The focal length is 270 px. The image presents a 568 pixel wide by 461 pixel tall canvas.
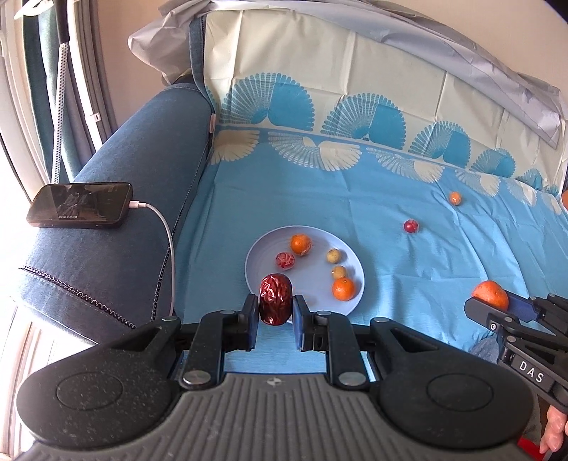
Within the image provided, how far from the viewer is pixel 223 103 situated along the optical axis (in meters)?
0.65

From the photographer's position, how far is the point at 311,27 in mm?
539

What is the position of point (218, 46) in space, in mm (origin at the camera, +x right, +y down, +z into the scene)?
(-161, -521, 573)

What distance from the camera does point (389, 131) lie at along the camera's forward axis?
72.5 cm

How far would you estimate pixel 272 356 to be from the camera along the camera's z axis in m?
0.35

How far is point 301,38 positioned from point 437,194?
578 mm

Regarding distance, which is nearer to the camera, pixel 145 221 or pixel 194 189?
pixel 145 221

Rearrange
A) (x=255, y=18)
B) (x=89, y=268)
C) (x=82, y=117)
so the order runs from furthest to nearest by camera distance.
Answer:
1. (x=82, y=117)
2. (x=255, y=18)
3. (x=89, y=268)

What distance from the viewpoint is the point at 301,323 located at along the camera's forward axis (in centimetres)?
11.1

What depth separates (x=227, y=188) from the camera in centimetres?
57.5

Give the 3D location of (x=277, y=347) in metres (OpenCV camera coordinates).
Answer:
(0.000, 0.161, 0.363)

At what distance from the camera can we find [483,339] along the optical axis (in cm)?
36.9

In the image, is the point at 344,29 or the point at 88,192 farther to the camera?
the point at 344,29

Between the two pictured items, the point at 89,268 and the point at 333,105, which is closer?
the point at 89,268

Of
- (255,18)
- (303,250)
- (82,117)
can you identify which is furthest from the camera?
(82,117)

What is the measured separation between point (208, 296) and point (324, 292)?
0.19m

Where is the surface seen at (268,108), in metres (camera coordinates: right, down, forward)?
(-0.022, -0.360, 0.679)

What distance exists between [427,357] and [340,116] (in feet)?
2.49

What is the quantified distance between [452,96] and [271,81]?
587mm

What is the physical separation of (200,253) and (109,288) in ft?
0.65

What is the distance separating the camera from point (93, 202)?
0.29 m

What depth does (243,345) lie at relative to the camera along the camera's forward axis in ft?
0.33

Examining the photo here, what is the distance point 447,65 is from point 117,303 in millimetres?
983
